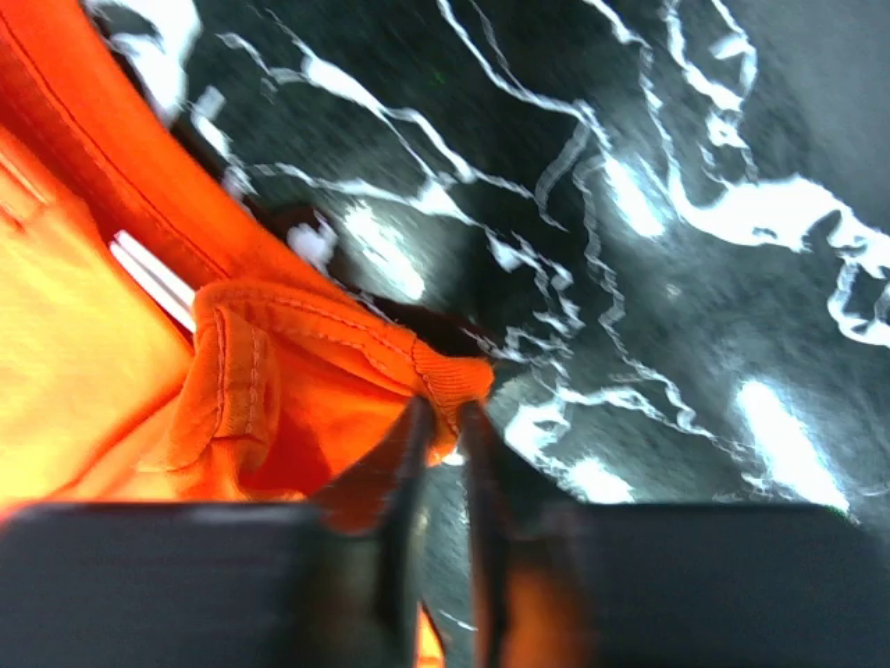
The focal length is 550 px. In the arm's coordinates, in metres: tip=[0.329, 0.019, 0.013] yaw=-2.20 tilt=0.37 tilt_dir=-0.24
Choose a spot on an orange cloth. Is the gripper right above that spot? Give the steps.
Orange cloth: at (295, 379)
Where the gripper would land: (444, 410)
Offset right in the picture ≈ -0.040 m
Offset up in the picture ≈ 0.009 m
Picture right, in the arm's axes = (cos(yaw), sin(yaw)) = (cos(-2.20), sin(-2.20)) = (-0.589, -0.808)
Picture up, in the arm's axes = (-sin(yaw), cos(yaw)) = (0.808, -0.589)
Move = offset right * picture right + offset up * picture up = -0.040 * (-0.589, -0.808) + 0.009 * (0.808, -0.589) = (0.031, 0.027) m
Goal = tip + move = (0.329, 0.019) + (0.031, 0.027) = (0.360, 0.046) m
Length of the move = sqrt(0.031^2 + 0.027^2) = 0.041 m
Lined up (within 0.02 m)? 0.041 >= 0.02, so no
